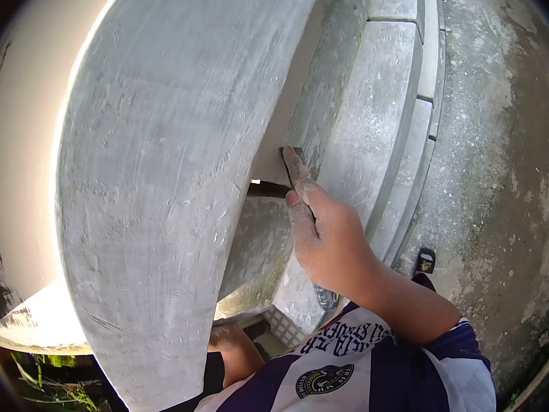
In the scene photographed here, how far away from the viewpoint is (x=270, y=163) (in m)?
0.223

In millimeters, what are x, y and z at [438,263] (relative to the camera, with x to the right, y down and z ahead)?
(944, 334, 914)

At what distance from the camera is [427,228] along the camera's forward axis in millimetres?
974

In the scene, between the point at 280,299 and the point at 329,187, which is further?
the point at 280,299

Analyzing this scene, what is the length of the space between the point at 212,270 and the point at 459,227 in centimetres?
129.8

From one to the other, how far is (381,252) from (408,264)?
0.826m

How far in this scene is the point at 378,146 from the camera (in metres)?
0.237

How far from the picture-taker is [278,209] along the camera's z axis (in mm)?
251

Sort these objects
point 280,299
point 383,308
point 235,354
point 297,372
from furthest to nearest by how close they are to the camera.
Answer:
point 280,299 > point 235,354 > point 297,372 > point 383,308

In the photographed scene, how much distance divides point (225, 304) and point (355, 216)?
7.56 inches

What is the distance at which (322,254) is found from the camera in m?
0.176

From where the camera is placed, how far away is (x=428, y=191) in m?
0.968

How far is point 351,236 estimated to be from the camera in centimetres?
18.0

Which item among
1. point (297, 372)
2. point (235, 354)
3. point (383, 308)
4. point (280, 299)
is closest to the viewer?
point (383, 308)

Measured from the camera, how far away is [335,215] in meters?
0.183

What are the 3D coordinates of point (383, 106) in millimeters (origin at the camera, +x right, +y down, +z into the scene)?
(143, -133, 229)

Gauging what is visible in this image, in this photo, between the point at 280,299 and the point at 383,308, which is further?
the point at 280,299

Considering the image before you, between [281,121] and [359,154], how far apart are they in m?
0.114

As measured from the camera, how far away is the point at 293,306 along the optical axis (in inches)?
12.16

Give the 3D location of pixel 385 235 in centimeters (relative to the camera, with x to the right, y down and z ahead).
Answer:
(27.4, 7.4, 46.8)

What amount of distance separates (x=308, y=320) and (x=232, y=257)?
167 mm

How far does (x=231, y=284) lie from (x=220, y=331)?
79 millimetres
